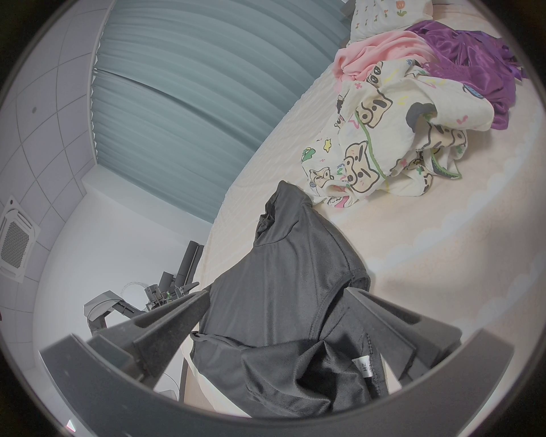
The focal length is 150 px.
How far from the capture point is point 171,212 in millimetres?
2291

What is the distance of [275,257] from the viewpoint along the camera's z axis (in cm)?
26.1

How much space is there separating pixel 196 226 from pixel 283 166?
8.168 feet

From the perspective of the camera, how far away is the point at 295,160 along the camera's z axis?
0.386 meters

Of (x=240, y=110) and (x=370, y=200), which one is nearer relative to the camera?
(x=370, y=200)

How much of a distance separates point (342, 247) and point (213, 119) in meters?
1.668

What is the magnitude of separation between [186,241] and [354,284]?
269.5 centimetres

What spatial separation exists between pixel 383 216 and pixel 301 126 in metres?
0.495

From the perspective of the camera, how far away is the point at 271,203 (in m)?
0.365

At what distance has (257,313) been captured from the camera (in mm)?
221

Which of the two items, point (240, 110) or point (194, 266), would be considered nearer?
point (240, 110)

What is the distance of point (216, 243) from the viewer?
80.9 cm

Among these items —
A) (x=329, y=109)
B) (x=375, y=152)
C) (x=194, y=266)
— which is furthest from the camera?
(x=194, y=266)

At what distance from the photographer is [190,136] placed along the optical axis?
4.654 ft

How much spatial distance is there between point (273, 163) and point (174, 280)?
242.4 cm

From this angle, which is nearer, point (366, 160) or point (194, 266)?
point (366, 160)

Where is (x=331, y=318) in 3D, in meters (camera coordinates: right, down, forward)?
(0.057, 0.096, 0.120)

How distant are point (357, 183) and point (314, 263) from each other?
102mm

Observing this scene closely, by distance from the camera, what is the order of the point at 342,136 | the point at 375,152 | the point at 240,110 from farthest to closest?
the point at 240,110 > the point at 342,136 > the point at 375,152

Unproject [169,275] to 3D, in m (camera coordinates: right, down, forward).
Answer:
(-1.631, 0.889, 1.946)

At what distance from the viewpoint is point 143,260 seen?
5.948 feet

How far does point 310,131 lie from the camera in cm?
39.8

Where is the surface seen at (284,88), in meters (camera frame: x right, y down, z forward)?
(0.097, -1.128, 1.020)
